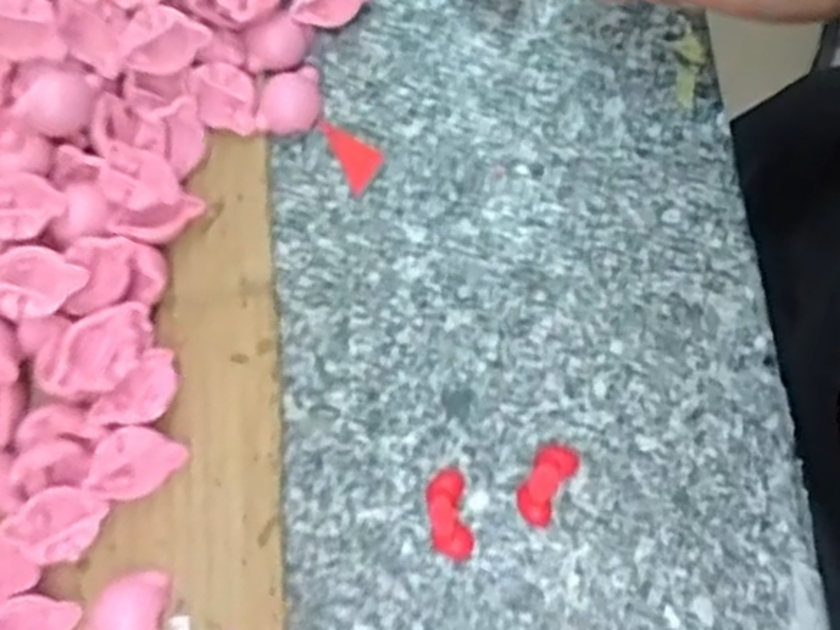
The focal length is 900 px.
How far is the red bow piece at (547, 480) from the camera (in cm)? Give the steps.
Edge pixels: (565, 445), (526, 522)
Physical size ≈ 3.4 cm
Apparent size = √((565 - 526)² + (522 - 445)²) = 86 px
Distance from the camera = focal length × physical size / apparent size = 900 × 3.4 / 86 = 35.6 cm
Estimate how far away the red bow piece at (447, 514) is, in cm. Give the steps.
Edge pixels: (442, 468), (456, 562)
Physical size ≈ 3.7 cm
Apparent size = √((456 - 442)² + (562 - 468)²) = 95 px
Distance from the camera = focal length × physical size / apparent size = 900 × 3.7 / 95 = 35.1 cm
